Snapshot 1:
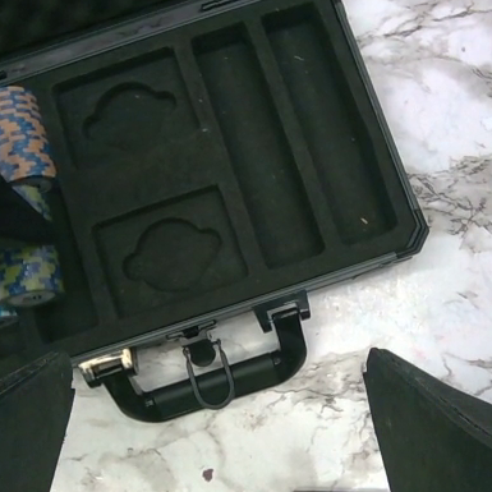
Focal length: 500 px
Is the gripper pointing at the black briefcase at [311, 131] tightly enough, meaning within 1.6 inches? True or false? False.
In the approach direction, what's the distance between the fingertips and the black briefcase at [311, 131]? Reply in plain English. About 9.5 inches along the axis.
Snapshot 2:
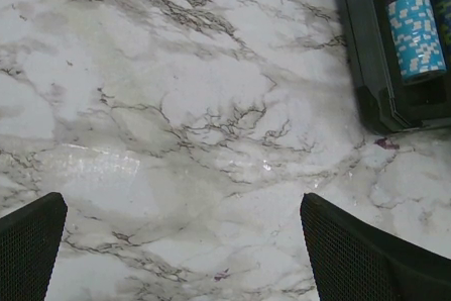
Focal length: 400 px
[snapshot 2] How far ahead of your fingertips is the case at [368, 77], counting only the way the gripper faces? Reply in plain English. Roughly 7.9 inches ahead of the tips.
